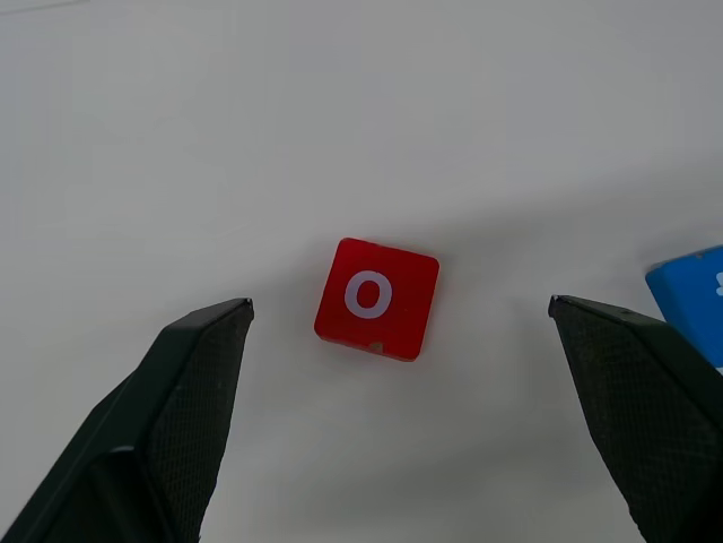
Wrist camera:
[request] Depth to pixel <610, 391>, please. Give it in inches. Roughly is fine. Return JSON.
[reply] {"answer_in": 3}
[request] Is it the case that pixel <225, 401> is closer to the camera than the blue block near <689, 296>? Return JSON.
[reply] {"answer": true}
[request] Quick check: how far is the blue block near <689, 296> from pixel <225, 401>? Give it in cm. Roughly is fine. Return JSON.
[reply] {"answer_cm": 13}
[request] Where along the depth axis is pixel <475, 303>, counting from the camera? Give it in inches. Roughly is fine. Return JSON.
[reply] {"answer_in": 5}
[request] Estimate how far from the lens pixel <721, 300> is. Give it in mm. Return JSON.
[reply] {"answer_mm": 122}
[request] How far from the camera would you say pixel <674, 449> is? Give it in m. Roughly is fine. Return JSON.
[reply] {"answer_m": 0.06}
